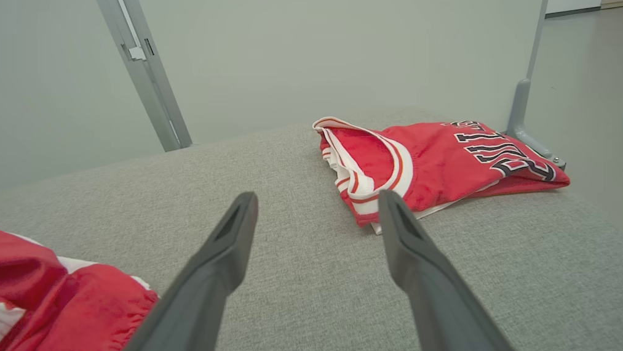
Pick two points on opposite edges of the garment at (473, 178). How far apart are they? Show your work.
Real size ≈ 21.8 cm
Endpoints: (337, 174), (569, 181)
Apparent size = √((569 − 337)² + (181 − 174)²) = 232 px
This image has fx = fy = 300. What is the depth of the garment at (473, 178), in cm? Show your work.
Depth = focal length × real size / apparent size = 300 × 21.8 / 232 = 28.2 cm
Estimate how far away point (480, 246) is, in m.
0.233
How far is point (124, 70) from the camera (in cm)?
66.8
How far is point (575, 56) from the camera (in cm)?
194.0
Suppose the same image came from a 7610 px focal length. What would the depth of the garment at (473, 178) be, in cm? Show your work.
Depth = focal length × real size / apparent size = 7610 × 21.8 / 232 = 715.1 cm
